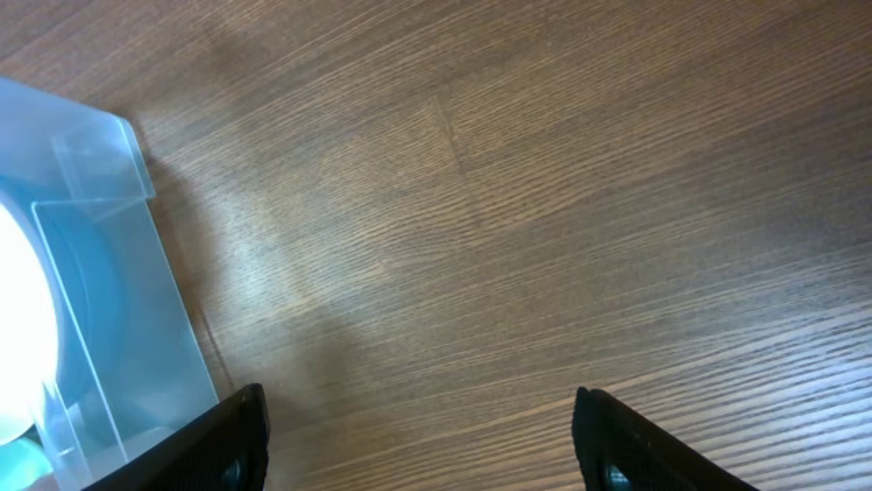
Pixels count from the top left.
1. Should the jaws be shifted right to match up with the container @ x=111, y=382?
no
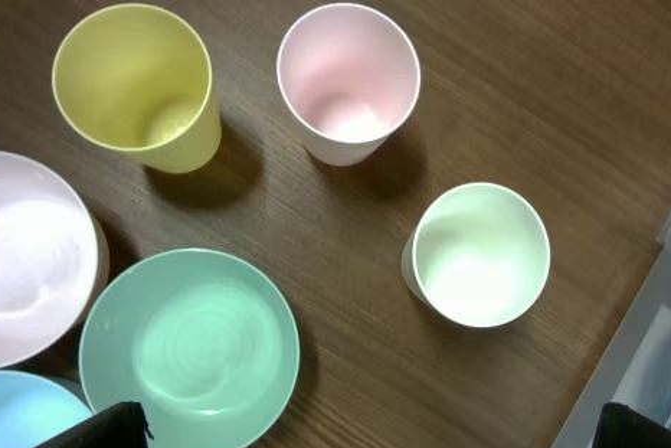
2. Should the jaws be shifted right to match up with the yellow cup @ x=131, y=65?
no
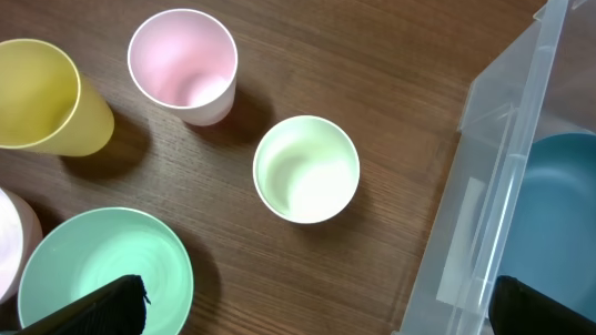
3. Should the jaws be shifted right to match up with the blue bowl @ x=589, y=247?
yes
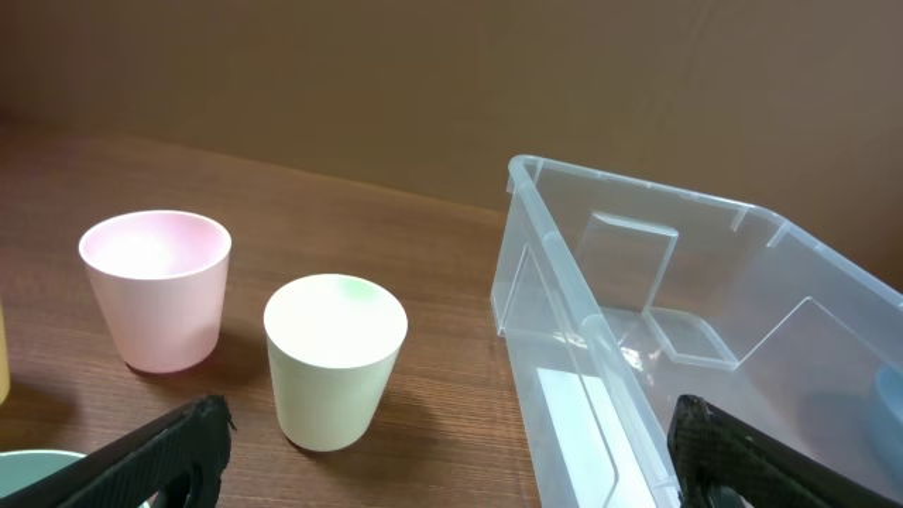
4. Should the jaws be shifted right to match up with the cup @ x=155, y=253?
no
